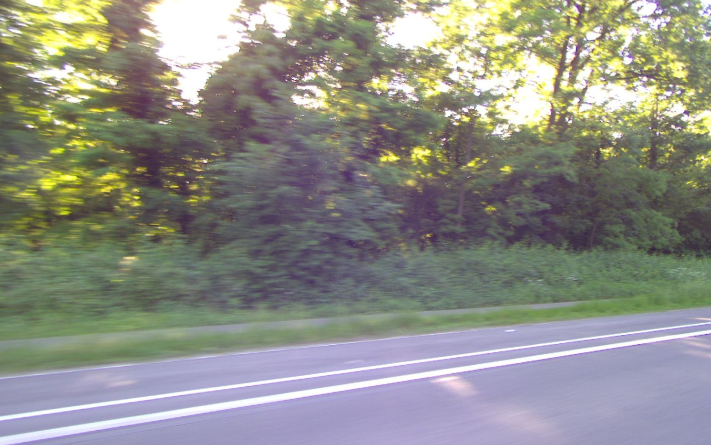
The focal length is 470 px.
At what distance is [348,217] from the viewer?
46.1 ft

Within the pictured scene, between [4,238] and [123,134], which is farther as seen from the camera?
[123,134]

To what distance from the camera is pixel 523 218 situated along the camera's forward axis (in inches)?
1020

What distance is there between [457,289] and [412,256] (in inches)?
101

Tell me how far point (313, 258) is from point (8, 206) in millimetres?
9634

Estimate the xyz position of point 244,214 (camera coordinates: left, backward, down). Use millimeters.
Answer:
(3337, -14038, -233)

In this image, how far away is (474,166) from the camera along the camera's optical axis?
23247 millimetres

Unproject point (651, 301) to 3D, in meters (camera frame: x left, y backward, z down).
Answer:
(-9.53, -15.37, 2.47)

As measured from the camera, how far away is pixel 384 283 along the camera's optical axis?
1493 cm

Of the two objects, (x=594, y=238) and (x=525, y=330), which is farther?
(x=594, y=238)

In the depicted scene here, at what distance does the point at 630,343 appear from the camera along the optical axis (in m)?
7.90

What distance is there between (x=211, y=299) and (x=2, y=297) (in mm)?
4476

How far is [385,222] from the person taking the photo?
17689 millimetres

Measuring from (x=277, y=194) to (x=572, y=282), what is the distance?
43.1 ft

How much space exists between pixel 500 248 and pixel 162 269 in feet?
50.0

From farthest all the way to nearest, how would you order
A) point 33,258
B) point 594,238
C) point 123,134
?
point 594,238, point 123,134, point 33,258

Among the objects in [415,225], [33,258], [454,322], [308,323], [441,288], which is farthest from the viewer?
[415,225]

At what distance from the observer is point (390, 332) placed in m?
9.22

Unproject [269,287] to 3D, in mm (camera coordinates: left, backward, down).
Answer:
(2410, -12980, 1755)

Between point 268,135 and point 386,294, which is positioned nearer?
point 386,294

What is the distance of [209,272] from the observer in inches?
497

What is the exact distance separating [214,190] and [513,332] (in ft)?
36.2

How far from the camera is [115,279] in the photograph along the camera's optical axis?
11.4 meters
